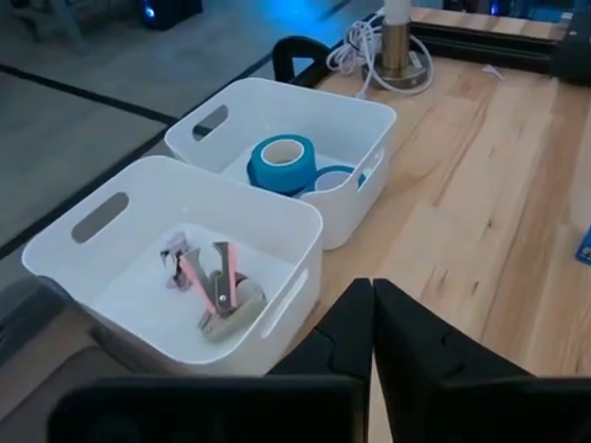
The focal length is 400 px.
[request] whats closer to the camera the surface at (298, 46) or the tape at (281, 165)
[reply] the tape at (281, 165)
